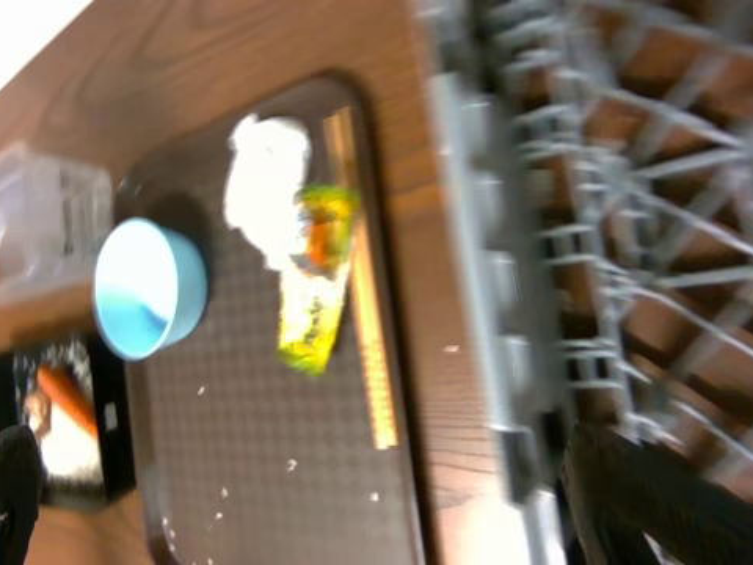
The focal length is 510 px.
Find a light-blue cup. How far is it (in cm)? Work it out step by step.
Position in the image: (151, 287)
Edges: (116, 227), (173, 341)
Apparent size = sqrt((173 - 116)**2 + (341 - 227)**2) = 127 px
Physical size ~ 11.8 cm
Distance from the camera = focal length * physical size / apparent size = 510 * 11.8 / 127 = 47.4 cm
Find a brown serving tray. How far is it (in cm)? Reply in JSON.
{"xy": [270, 484], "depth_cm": 41.4}
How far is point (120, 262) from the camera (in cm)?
48.6
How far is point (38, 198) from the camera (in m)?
0.476
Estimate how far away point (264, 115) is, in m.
0.417
